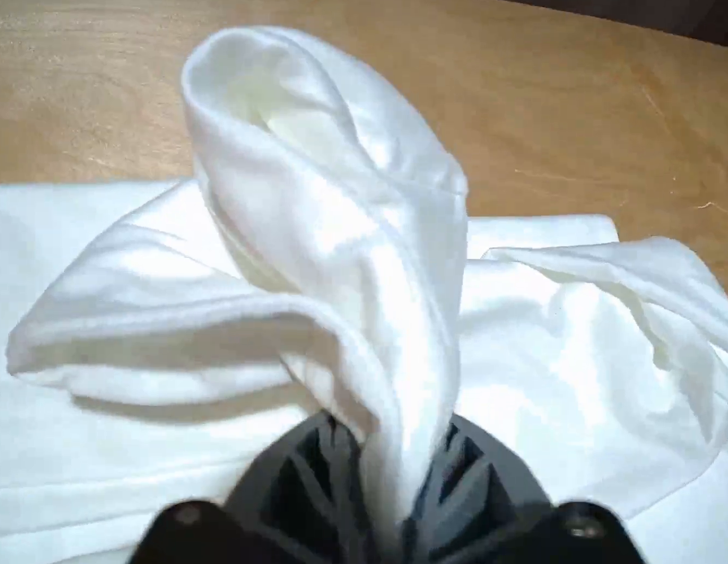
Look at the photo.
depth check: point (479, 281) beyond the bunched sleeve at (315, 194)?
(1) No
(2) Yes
(2) Yes
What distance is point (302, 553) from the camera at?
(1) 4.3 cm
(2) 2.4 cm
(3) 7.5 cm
(3) 7.5 cm
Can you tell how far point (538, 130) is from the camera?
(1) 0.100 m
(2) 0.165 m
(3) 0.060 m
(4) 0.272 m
(4) 0.272 m
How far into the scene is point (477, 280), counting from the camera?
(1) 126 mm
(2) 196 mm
(2) 196 mm
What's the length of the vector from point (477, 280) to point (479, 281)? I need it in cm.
0.1 cm
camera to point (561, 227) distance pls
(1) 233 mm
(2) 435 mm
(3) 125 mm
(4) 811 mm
(1) 233 mm
